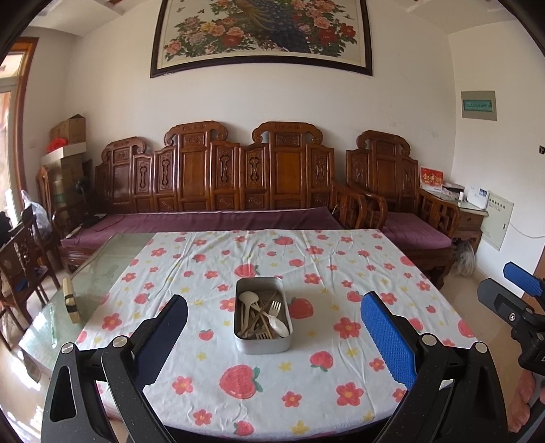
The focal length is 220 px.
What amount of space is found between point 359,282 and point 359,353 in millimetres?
265

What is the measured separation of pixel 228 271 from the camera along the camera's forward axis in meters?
0.68

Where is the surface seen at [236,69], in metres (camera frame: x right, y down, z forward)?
(-0.274, -1.163, 1.334)

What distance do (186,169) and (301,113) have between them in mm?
959

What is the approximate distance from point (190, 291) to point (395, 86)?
2.03 m

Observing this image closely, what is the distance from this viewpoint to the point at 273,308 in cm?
50.6

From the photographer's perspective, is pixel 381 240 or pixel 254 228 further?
pixel 254 228

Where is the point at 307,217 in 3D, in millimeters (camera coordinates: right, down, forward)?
(229, -24, 1406)

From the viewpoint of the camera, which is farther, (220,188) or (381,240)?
(220,188)

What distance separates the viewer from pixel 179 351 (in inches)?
14.90

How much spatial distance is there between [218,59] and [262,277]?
1.61m

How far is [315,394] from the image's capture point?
0.30 meters

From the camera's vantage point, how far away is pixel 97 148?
1457 mm

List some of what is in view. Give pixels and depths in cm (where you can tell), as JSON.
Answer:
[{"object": "bare glass strip", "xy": [99, 277]}, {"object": "grey metal tin", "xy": [263, 343], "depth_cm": 37.5}, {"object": "flowered cloth", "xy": [310, 382], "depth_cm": 32.4}, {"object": "small block", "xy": [69, 299]}, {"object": "carved wooden sofa", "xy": [240, 192], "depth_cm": 154.9}]

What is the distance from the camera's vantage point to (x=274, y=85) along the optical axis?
4.575 feet

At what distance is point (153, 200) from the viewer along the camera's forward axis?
1536 millimetres

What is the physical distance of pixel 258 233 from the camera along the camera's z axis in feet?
3.05
